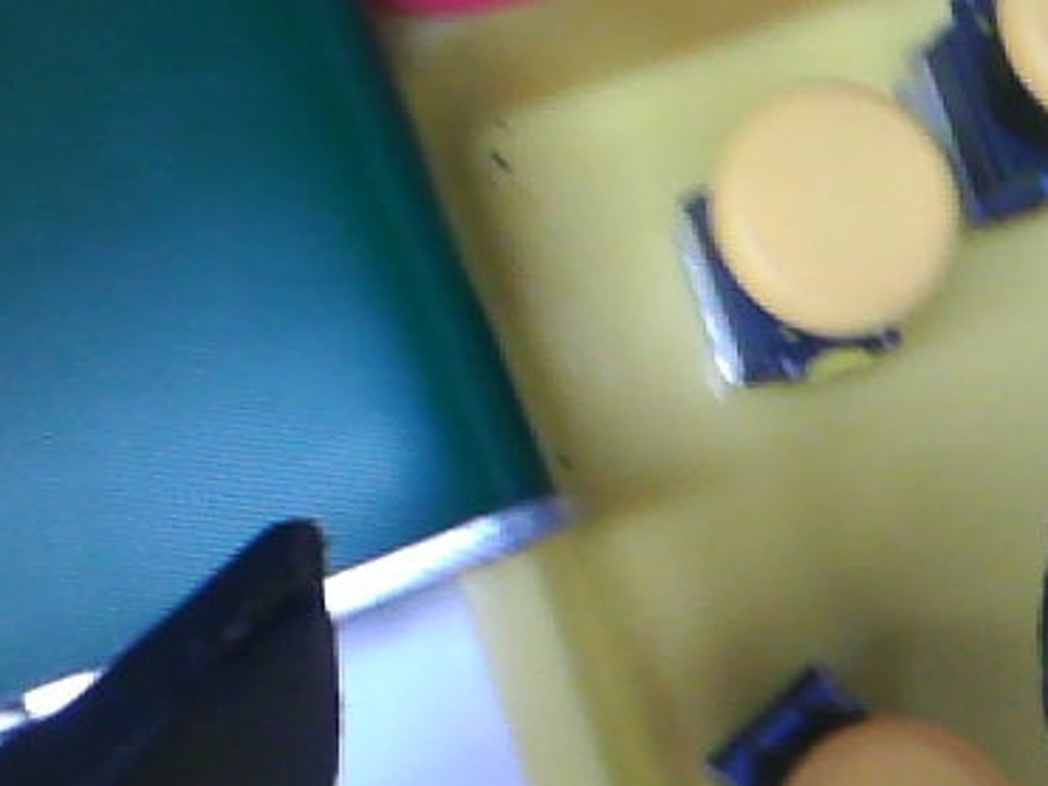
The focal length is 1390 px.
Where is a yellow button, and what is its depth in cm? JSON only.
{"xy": [834, 188], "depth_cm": 21.2}
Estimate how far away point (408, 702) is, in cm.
26.9
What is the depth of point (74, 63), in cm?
21.2
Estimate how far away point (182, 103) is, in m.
0.213
